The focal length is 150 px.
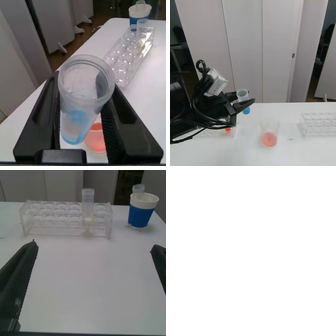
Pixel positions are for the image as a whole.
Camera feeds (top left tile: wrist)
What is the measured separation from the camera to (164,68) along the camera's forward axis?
481 mm

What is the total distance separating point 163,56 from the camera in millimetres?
519

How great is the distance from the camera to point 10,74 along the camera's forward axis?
1.026m

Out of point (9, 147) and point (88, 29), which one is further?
point (88, 29)

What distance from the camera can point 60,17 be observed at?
1.681 m

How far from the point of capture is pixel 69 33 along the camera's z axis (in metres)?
1.872

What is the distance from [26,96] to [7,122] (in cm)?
83.8

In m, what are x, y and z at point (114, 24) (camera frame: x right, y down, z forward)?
(0.147, -0.276, 0.726)

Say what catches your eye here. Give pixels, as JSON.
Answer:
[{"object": "beaker", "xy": [98, 139]}, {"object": "tube", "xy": [78, 114]}]

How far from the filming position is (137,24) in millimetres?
544

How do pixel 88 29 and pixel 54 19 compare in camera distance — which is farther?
pixel 88 29

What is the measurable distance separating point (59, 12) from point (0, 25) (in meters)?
0.978

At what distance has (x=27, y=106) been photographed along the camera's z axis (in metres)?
0.440

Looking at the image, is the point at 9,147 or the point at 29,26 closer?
the point at 9,147

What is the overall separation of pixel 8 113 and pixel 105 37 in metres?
1.127

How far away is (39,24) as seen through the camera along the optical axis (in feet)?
5.140

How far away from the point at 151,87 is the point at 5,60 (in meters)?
0.881

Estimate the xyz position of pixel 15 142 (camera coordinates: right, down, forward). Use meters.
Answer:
(-0.176, 0.155, 0.367)
